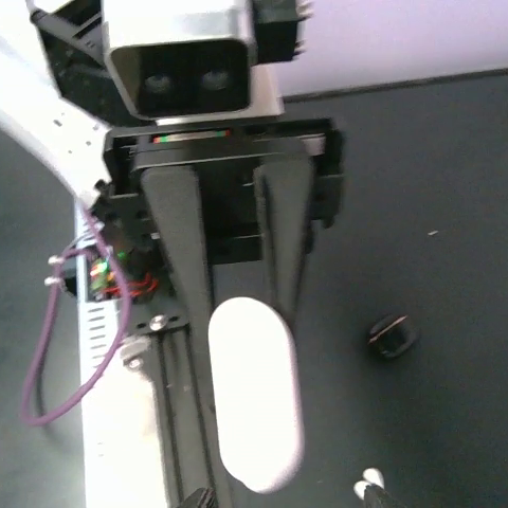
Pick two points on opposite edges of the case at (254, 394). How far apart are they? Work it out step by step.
Physical size ~ 3.1 cm
Endpoints: (214, 399), (299, 390)
Apparent size = sqrt((299 - 214)**2 + (399 - 390)**2) = 85 px
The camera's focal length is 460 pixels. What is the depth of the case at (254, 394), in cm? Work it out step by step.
Distance from the camera = focal length * physical size / apparent size = 460 * 3.1 / 85 = 16.8 cm
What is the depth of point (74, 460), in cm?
42.5
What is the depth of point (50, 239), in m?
0.551
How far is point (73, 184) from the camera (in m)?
0.412
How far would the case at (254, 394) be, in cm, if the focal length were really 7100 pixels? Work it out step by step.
Distance from the camera = focal length * physical size / apparent size = 7100 * 3.1 / 85 = 258.9 cm
